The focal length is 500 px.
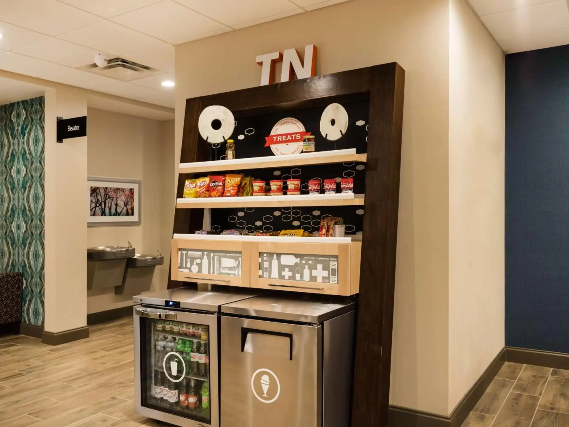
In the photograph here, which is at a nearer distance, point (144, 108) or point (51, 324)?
point (51, 324)

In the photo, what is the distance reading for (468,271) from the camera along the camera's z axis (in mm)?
3517

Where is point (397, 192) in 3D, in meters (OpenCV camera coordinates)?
(0.71, -0.13, 3.14)

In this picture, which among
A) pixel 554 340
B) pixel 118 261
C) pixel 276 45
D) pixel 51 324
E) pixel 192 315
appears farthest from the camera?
pixel 118 261

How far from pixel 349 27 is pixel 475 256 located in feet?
6.20

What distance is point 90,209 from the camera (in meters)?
6.30

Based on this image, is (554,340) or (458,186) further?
(554,340)

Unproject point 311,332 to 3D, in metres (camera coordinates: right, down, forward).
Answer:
(0.14, 0.64, 2.67)

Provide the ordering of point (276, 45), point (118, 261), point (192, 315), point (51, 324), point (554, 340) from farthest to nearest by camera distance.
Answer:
point (118, 261) → point (51, 324) → point (554, 340) → point (276, 45) → point (192, 315)

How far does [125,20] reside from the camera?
365 centimetres

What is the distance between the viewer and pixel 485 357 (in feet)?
13.1

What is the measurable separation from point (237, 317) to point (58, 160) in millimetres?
3492

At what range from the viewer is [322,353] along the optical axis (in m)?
2.69

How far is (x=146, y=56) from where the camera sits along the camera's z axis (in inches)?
177

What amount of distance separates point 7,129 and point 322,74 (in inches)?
174

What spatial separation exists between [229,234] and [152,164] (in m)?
4.09

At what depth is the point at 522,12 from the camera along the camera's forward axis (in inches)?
142

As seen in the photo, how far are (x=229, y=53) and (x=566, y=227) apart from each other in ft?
10.8

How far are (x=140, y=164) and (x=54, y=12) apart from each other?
3.69 meters

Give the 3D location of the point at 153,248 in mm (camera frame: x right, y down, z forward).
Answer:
(-1944, 513, 7278)

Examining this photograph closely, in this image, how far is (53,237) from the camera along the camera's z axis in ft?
17.6

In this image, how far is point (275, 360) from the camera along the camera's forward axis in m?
2.79

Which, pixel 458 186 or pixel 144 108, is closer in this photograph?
pixel 458 186
